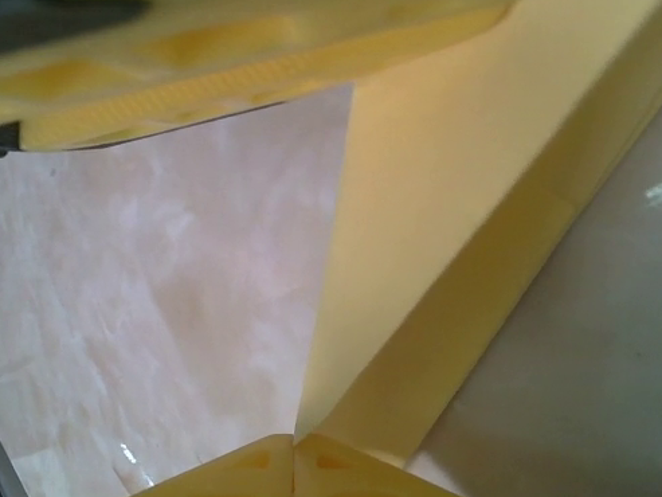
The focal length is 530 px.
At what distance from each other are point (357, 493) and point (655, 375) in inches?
1.71

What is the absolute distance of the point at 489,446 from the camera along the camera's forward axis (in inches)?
3.53

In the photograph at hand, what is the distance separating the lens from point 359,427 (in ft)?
0.32

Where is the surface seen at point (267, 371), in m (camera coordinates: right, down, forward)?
(-0.015, 0.030, 0.127)

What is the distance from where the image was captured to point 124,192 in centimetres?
16.9

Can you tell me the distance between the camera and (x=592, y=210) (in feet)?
0.26

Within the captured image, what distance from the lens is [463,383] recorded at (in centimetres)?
9.3

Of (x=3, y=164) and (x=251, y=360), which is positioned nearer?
(x=251, y=360)

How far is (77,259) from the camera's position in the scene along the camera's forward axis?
7.74 inches

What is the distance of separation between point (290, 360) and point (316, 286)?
0.02 m

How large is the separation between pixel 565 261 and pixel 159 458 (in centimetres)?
13.9

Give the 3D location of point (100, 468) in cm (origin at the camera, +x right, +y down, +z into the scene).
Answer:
(-8.9, 8.5, 19.5)

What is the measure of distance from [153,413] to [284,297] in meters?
0.08

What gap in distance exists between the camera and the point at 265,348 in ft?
0.42

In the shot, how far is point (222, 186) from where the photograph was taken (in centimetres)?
13.4

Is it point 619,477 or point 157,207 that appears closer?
point 619,477

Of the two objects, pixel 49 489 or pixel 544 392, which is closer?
pixel 544 392

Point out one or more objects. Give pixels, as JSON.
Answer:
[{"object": "paper", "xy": [454, 230]}]
